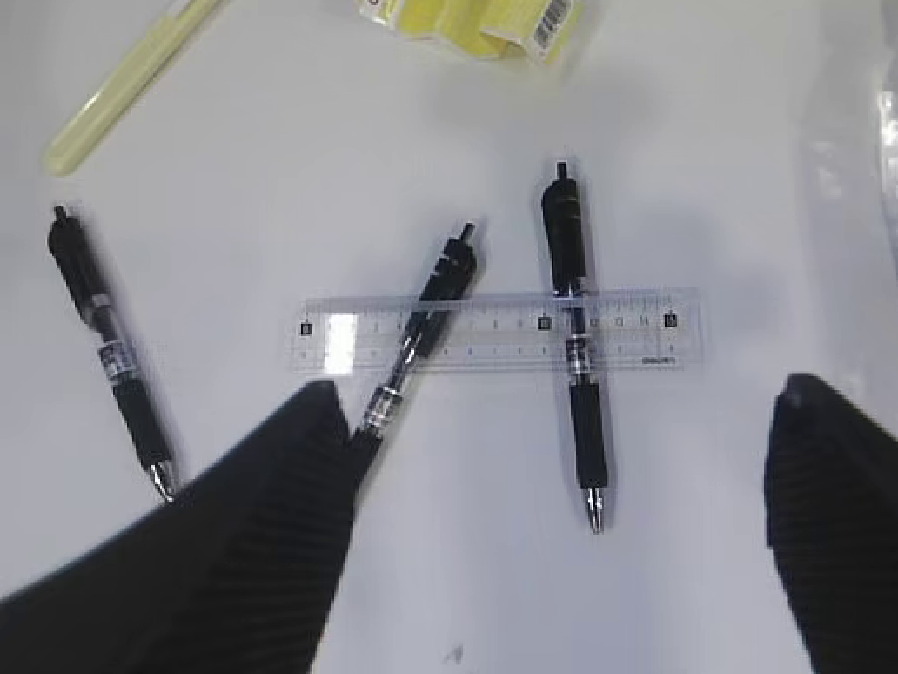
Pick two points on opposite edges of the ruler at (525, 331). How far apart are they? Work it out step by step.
True size ≈ 17.4 cm
Opposite edges: (289, 335), (700, 329)
Size in pixels = √((700 - 289)² + (335 - 329)²) = 411 px
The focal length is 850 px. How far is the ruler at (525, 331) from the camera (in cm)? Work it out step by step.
Distance = focal length · true size / size in pixels = 850 · 17.4 / 411 = 36.0 cm
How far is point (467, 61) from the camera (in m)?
0.391
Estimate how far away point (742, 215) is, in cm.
35.2
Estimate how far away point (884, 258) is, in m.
0.339
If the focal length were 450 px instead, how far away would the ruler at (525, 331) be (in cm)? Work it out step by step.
Distance = focal length · true size / size in pixels = 450 · 17.4 / 411 = 19.1 cm
